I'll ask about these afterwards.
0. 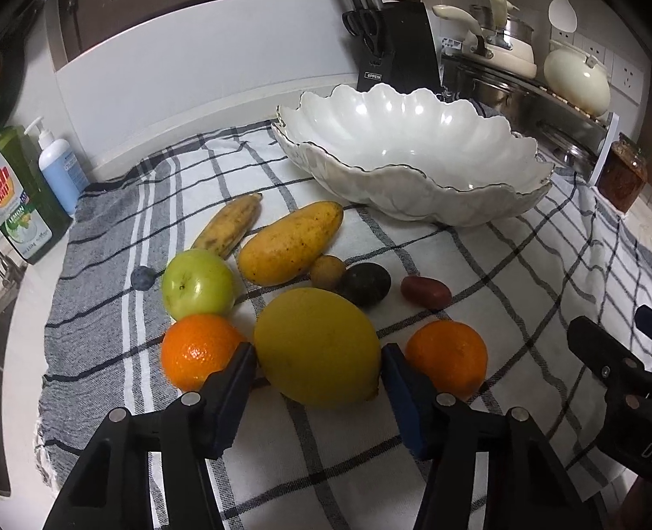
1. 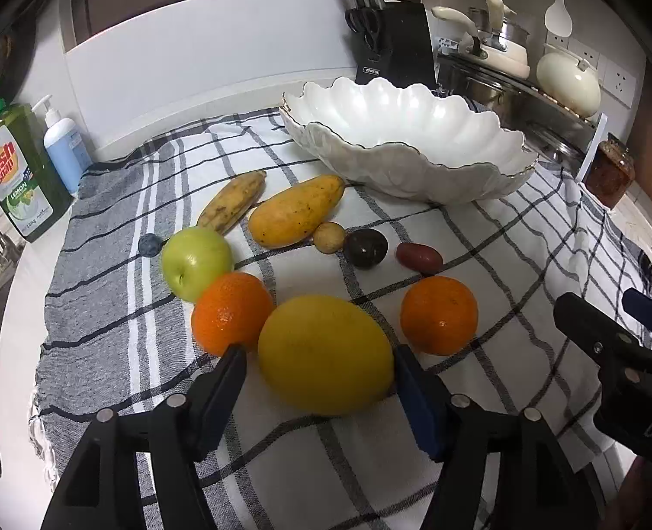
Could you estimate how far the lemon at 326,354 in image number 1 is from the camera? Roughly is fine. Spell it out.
Nine centimetres

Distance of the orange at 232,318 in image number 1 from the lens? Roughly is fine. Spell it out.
Twelve centimetres

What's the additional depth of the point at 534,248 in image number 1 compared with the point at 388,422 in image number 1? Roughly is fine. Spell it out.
Eight centimetres

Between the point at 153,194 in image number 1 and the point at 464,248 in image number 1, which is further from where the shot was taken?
The point at 153,194 in image number 1

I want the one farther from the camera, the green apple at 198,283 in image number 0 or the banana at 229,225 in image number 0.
The banana

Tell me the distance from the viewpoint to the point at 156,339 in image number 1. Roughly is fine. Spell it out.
Fifteen centimetres

